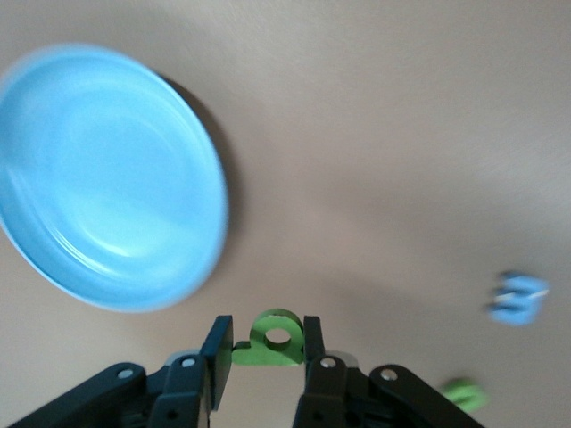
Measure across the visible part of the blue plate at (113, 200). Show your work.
True span ≈ 19.6 cm
Opposite edges: (114, 52), (114, 309)
Apparent span = 309 − 52 = 257 px
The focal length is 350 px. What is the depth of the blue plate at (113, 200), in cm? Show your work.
Distance from the camera = focal length × true span / apparent span = 350 × 19.6 / 257 = 26.7 cm
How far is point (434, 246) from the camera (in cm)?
25.4
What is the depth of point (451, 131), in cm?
23.0
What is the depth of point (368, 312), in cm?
27.8
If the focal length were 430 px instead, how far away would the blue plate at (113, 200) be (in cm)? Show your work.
Distance from the camera = focal length × true span / apparent span = 430 × 19.6 / 257 = 32.8 cm
